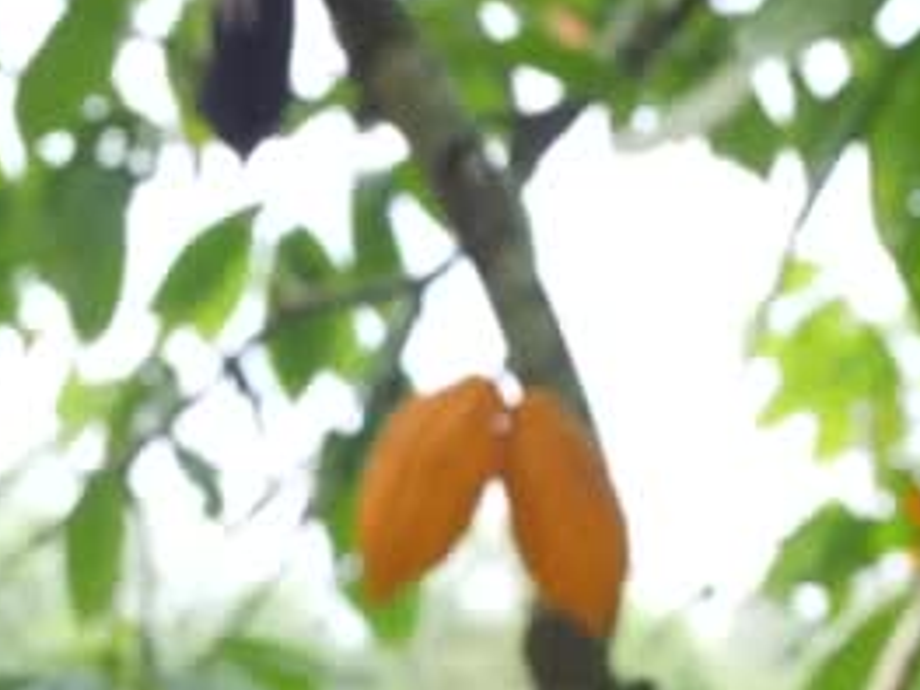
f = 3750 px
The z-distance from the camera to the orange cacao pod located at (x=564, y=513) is 2.3 m.
